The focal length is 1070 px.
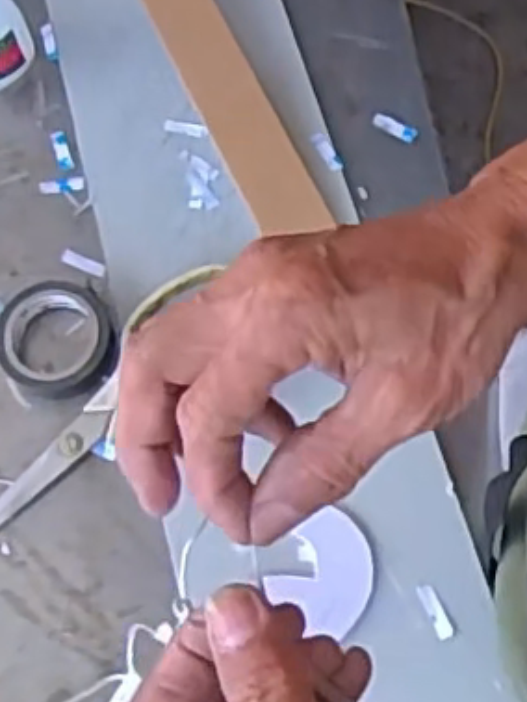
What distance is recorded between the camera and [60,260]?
573 millimetres

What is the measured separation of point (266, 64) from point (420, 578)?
298 mm

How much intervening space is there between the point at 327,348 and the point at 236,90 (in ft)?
1.071

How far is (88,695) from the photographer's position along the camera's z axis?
501mm

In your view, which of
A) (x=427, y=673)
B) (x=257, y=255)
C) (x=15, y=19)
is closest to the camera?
(x=257, y=255)

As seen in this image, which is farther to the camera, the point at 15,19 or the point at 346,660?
the point at 15,19

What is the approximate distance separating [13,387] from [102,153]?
14.4 cm

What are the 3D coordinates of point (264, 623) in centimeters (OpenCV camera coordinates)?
(0.0, 7.8, 32.2)

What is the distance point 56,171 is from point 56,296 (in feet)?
0.277

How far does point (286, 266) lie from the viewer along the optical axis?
0.313 metres

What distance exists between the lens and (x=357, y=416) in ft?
1.057

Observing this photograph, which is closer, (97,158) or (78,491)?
(78,491)

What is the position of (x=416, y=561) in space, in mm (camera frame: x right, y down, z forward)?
(72, 98, 520)

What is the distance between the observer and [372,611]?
20.20 inches

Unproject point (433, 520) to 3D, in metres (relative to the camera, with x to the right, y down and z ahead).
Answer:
(0.081, 0.080, 0.524)

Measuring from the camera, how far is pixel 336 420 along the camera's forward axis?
0.328 metres

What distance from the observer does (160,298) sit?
0.550 m

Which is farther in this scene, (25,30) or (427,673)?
(25,30)

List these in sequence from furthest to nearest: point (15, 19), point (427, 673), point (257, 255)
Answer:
point (15, 19), point (427, 673), point (257, 255)

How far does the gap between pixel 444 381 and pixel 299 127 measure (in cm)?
31.4

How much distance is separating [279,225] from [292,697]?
31.4 centimetres

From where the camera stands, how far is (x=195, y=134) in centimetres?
59.5

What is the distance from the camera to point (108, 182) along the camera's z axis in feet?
1.939
